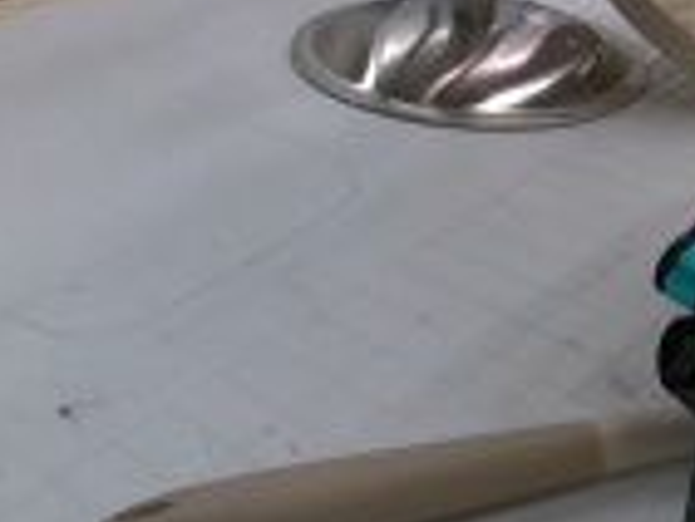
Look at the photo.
- Which lies at a shorter distance from the camera: pixel [165, 160] or pixel [170, 470]? Tell me briefly.
- pixel [170, 470]
- Which lies at a shorter distance from the camera: pixel [411, 100] or pixel [431, 485]? Tell me briefly.
- pixel [431, 485]
- Which lies at a shorter distance from the camera: pixel [61, 366] or pixel [342, 509]? Tell me briefly.
- pixel [342, 509]
- Give me the depth of pixel [308, 332]. [cm] Tell me briefly.
- Maybe 30.6 cm.
